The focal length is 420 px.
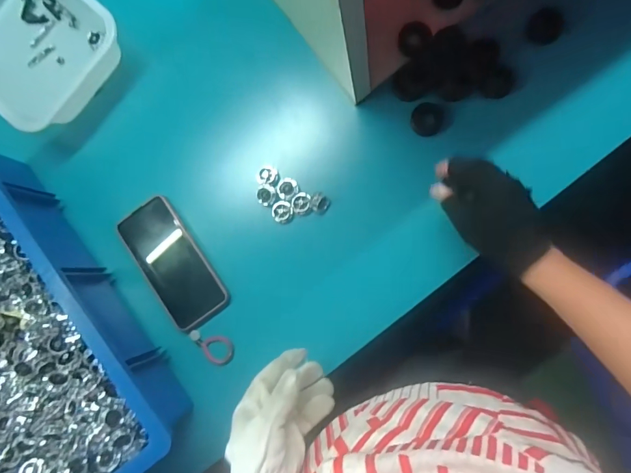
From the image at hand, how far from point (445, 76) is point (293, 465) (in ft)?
1.515

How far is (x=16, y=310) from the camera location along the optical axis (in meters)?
0.534

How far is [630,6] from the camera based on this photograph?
50.8 cm

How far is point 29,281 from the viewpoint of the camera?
506 millimetres

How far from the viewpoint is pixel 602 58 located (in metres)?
0.505

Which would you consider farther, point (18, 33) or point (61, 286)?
point (18, 33)

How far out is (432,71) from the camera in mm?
511

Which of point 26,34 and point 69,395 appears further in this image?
point 26,34

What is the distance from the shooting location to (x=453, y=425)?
347 millimetres

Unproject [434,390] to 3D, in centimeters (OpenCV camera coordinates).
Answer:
(11.4, 14.7, 39.9)

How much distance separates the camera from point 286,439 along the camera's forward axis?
0.383 m

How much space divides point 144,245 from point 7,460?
30.4cm

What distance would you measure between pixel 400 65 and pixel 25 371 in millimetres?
577

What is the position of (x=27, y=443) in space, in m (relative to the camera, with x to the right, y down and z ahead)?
(-0.334, 0.240, 0.483)

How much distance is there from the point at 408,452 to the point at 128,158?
0.543m

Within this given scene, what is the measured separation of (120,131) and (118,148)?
0.025 m

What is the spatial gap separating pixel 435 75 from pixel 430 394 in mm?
368

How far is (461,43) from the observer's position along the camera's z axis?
505mm

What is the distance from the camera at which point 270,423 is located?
1.230 feet

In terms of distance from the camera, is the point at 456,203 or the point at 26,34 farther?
the point at 26,34

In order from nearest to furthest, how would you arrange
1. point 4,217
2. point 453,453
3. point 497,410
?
1. point 453,453
2. point 497,410
3. point 4,217

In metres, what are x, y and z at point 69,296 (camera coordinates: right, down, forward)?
(-0.268, 0.066, 0.454)

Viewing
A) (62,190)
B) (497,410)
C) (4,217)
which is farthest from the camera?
(62,190)
